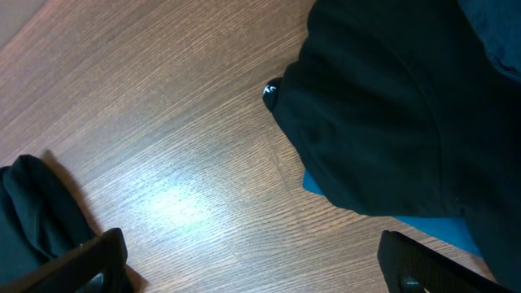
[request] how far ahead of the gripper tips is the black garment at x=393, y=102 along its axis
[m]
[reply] About 0.114 m, forward only.
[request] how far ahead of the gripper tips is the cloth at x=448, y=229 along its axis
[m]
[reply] About 0.079 m, forward only.
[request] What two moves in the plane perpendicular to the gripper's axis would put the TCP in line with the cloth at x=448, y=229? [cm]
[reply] Shift 14.0 cm to the right and 6.5 cm down.
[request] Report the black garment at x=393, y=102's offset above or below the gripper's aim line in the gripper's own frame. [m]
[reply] Move the gripper 0.021 m up.
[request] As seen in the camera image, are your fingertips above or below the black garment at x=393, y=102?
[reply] The fingertips appear below the black garment at x=393, y=102 in the camera image.
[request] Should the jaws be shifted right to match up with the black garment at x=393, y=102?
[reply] yep
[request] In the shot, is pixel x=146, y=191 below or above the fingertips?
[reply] Pixel x=146, y=191 appears above the fingertips in the shot.
